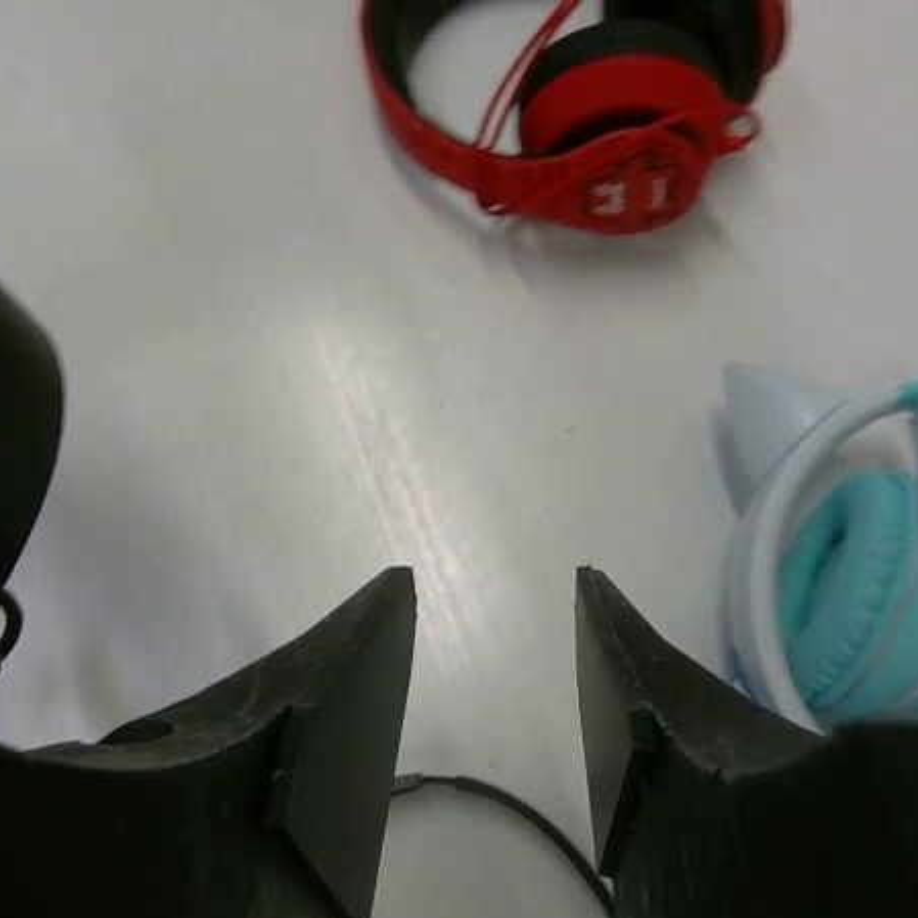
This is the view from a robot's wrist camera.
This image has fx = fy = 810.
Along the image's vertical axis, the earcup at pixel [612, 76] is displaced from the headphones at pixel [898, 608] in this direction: up.
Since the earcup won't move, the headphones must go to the left in the image to meet it.
